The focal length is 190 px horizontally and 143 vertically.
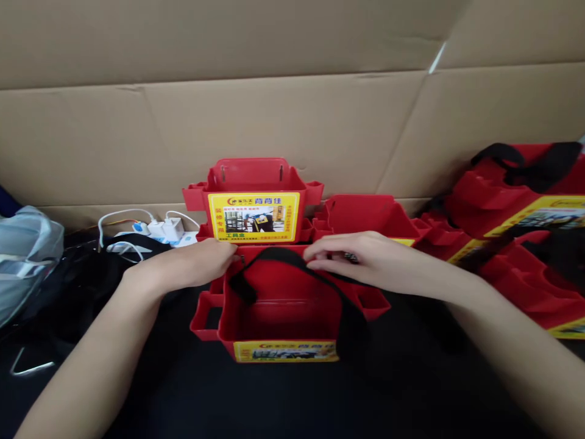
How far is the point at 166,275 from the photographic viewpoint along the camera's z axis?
0.483 feet

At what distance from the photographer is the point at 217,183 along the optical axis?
33.4 centimetres

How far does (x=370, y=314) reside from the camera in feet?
0.800

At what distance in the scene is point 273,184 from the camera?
0.363 meters

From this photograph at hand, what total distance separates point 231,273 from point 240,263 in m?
0.019

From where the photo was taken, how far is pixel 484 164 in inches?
14.85

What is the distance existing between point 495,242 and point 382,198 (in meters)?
0.207

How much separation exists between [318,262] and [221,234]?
0.155m

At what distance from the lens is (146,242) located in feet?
1.291

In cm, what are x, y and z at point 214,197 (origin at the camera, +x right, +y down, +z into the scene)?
(-10.6, -4.0, 25.0)

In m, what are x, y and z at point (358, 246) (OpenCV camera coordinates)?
(0.057, 0.031, 0.190)

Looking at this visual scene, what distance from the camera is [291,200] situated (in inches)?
10.90

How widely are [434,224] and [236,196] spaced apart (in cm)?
40.1

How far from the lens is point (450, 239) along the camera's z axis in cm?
41.4

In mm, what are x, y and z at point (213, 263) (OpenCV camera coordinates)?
(-78, 57, 183)

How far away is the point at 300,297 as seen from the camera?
0.322 meters

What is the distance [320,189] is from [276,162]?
10.6cm
